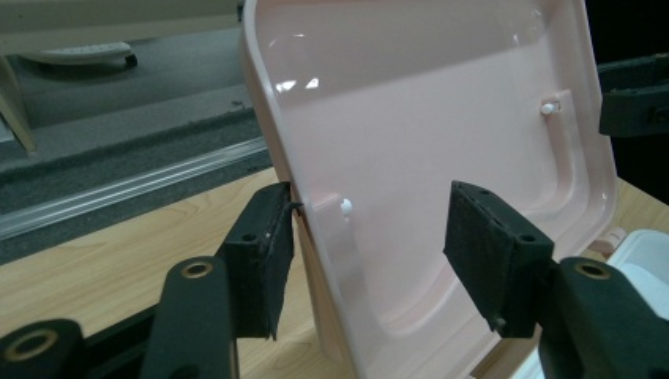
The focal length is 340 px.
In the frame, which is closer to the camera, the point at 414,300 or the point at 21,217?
the point at 414,300

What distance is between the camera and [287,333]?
0.858ft

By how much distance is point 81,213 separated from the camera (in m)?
1.00

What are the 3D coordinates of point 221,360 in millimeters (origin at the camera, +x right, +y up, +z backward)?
(-15, -23, -46)

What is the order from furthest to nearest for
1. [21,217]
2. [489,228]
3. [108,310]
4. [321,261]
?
[21,217]
[108,310]
[321,261]
[489,228]

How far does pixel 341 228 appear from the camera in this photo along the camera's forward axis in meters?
0.13

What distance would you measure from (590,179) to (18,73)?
6.462ft

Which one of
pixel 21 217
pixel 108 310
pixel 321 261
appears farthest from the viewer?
pixel 21 217

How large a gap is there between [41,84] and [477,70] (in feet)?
5.88

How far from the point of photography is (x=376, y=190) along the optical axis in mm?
160

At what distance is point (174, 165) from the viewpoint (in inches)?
46.59

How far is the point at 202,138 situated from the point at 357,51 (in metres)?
1.26

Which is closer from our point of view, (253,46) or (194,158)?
(253,46)

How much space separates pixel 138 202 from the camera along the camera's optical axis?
1.06m

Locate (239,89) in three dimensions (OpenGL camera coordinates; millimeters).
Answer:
(-439, 460, -1564)

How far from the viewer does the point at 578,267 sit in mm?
66

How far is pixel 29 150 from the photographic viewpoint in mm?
1127

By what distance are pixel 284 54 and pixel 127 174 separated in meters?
1.19

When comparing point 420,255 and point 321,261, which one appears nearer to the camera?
point 321,261

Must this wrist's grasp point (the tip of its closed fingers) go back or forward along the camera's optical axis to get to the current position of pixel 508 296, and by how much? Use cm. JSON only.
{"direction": "back", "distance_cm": 4.0}

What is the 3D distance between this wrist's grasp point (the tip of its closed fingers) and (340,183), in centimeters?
3.4

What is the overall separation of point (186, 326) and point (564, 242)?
21.8 centimetres

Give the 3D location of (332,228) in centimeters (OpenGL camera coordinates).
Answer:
(-0.1, -1.4, -12.7)

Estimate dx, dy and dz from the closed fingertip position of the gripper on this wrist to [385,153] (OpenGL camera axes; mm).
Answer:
(15, 25, -51)

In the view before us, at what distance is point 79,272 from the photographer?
10.70 inches

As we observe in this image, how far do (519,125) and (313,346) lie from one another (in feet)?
0.69

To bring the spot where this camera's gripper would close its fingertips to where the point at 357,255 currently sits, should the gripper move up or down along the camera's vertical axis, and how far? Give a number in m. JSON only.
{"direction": "down", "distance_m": 0.019}
